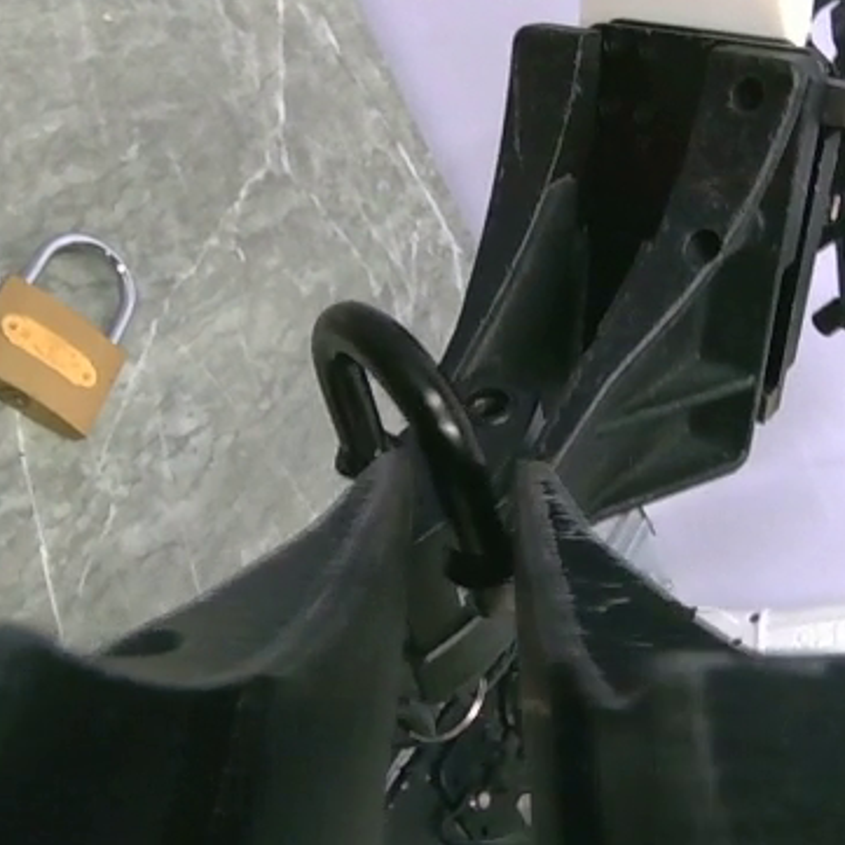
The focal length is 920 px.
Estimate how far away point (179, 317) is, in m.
0.508
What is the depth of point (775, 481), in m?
0.826
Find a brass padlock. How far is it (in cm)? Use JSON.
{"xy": [31, 349], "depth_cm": 41.3}
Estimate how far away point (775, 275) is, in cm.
21.1
